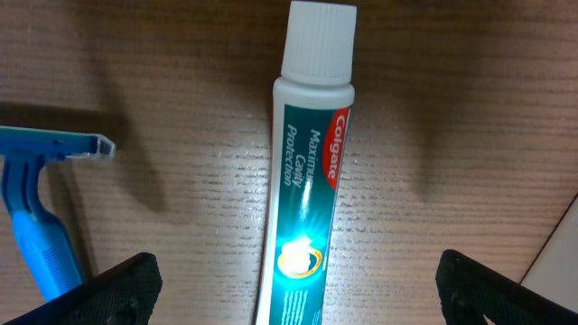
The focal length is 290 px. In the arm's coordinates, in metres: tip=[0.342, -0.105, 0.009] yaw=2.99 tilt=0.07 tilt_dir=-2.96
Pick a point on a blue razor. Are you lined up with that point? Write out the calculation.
Blue razor: at (32, 147)
Spot straight below the gripper: (287, 261)
Gap right in the picture ≈ -0.073 m
Gap up in the picture ≈ 0.038 m
Picture right, in the arm's axes = (cos(yaw), sin(yaw)) = (cos(2.99), sin(2.99)) = (-0.989, 0.151)
Picture up, in the arm's axes = (-sin(yaw), cos(yaw)) = (-0.151, -0.989)
Move = gap right × picture right + gap up × picture up = -0.073 × (-0.989, 0.151) + 0.038 × (-0.151, -0.989) = (0.066, -0.049) m
Target = tip + move = (0.342, -0.105) + (0.066, -0.049) = (0.408, -0.154) m
Length of the move = √(0.066² + (-0.049)²) = 0.082 m
Lined up (within 0.02 m)? 0.082 ≥ 0.02, so no
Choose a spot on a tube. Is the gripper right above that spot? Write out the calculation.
Tube: at (313, 93)
Spot straight below the gripper: (287, 261)
Gap right in the picture ≈ 0.006 m
Gap up in the picture ≈ 0.056 m
Picture right, in the arm's axes = (cos(yaw), sin(yaw)) = (cos(2.99), sin(2.99)) = (-0.989, 0.151)
Picture up, in the arm's axes = (-sin(yaw), cos(yaw)) = (-0.151, -0.989)
Move = gap right × picture right + gap up × picture up = 0.006 × (-0.989, 0.151) + 0.056 × (-0.151, -0.989) = (-0.014, -0.054) m
Target = tip + move = (0.342, -0.105) + (-0.014, -0.054) = (0.328, -0.159) m
Length of the move = √((-0.014)² + (-0.054)²) = 0.056 m
Lined up (within 0.02 m)? 0.056 ≥ 0.02, so no
